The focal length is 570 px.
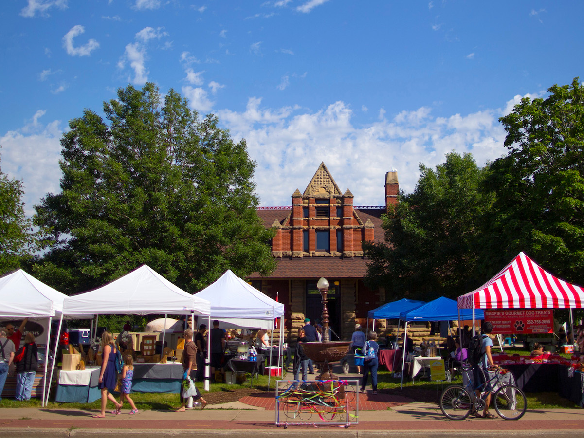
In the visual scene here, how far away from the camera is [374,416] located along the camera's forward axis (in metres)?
10.4

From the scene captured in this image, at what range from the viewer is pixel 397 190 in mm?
39513

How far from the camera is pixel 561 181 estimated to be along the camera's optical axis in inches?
727

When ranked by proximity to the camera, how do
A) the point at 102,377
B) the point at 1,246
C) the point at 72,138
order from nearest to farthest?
the point at 102,377 → the point at 1,246 → the point at 72,138

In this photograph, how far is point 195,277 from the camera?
25117mm

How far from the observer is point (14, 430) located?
30.4 feet

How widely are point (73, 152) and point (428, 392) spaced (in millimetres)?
19813

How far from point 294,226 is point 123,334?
20440 mm

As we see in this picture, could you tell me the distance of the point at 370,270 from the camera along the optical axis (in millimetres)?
30760

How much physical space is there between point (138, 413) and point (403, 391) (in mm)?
6316

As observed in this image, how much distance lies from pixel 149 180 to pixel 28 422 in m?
16.1

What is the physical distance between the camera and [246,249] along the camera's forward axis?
81.9 ft

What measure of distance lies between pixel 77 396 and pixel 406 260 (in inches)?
752

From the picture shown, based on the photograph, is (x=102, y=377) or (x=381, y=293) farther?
(x=381, y=293)

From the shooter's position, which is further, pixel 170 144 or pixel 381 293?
pixel 381 293

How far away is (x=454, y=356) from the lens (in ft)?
40.1

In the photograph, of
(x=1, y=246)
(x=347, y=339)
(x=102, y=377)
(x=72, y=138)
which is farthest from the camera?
(x=347, y=339)

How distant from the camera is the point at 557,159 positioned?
19955mm

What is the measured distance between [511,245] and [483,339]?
34.4ft

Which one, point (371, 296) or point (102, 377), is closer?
point (102, 377)

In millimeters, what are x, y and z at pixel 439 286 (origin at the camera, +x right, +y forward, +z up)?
(7480, 28451, -3420)

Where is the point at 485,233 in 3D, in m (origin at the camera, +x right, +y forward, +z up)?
(7.83, 22.57, -0.58)

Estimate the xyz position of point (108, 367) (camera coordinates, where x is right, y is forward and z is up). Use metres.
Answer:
(-3.29, 10.54, -2.68)
